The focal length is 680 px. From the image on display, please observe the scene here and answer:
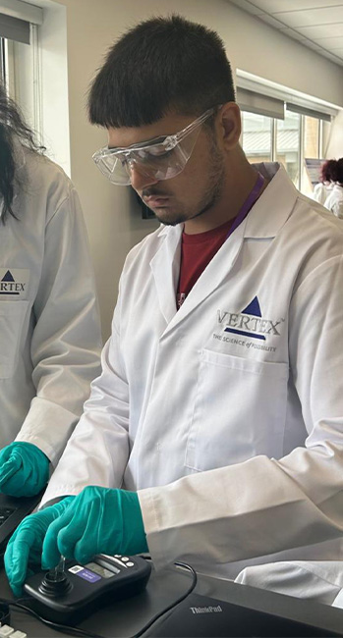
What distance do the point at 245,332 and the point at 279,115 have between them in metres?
5.67

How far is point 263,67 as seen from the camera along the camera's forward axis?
5.62 metres

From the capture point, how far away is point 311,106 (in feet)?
24.1

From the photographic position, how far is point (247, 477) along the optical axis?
101cm

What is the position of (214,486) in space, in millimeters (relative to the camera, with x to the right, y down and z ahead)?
(64, 247, 1010)

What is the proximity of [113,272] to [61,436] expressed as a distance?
244 centimetres

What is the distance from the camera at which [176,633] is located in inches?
32.2

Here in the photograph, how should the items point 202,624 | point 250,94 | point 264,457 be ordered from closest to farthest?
point 202,624 → point 264,457 → point 250,94

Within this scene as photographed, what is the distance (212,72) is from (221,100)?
0.05 meters

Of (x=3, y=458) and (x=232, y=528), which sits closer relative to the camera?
(x=232, y=528)

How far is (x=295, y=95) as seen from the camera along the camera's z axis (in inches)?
265

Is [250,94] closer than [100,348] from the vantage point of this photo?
No

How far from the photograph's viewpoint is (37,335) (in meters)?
1.67

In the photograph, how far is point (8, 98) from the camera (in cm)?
165

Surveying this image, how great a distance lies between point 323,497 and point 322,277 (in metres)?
0.34

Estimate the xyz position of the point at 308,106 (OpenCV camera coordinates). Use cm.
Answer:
(146, -227, 729)

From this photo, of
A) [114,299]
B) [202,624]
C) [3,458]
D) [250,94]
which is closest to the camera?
[202,624]

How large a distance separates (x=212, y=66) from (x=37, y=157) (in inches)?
27.1

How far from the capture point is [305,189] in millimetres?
7547

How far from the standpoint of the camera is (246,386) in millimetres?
1149

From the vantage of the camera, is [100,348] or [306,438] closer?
[306,438]

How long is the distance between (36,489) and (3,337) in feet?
1.43

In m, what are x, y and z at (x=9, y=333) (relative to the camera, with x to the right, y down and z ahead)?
(-0.38, 0.03, 1.61)
